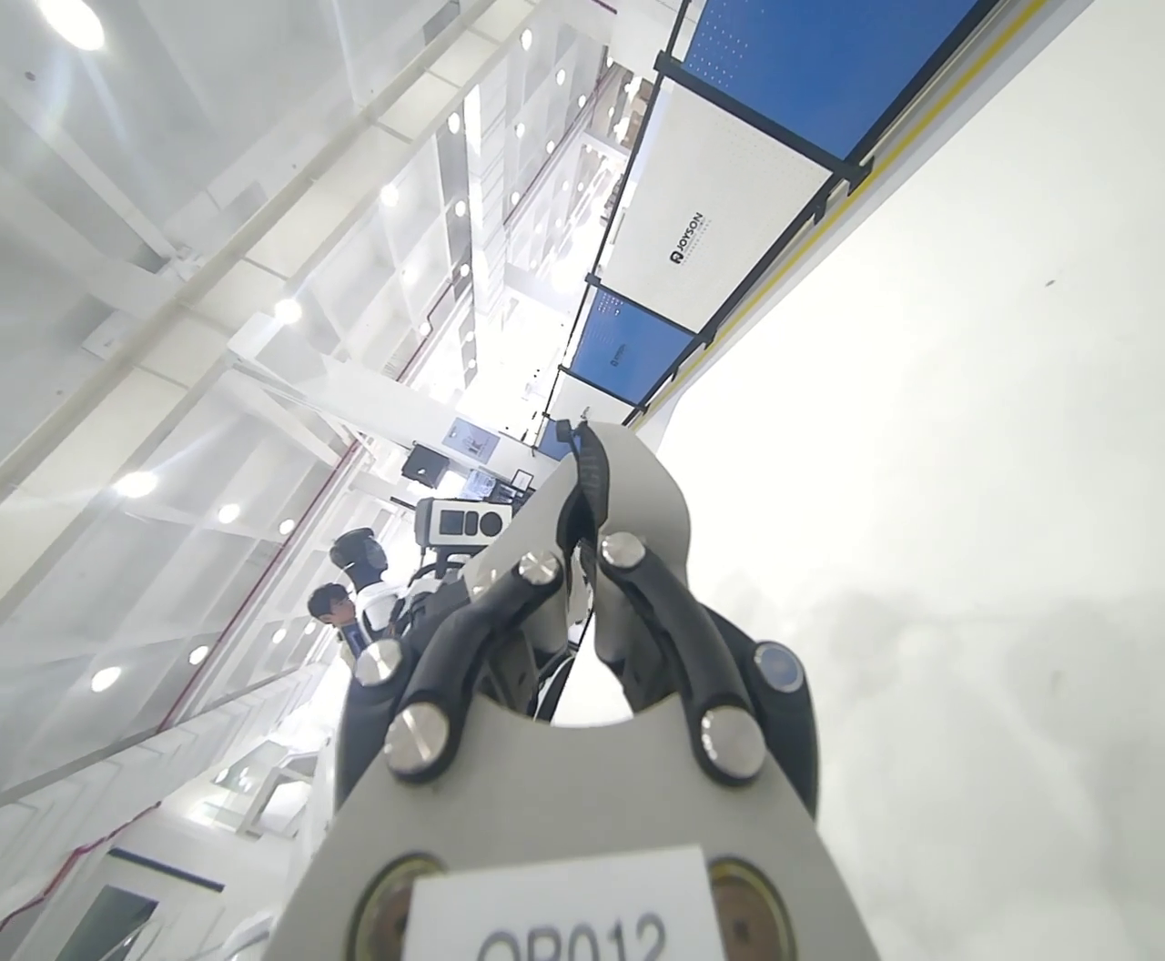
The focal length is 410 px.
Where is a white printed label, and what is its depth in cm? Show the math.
Location: (644, 905)
Edges: (410, 904), (713, 904)
Apparent span = 713 − 410 = 303 px
Physical span ≈ 3.3 cm
Depth = focal length × physical span / apparent span = 410 × 3.3 / 303 = 4.5 cm
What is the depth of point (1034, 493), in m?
0.159
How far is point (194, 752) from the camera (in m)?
4.011
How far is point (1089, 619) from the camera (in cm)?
12.8
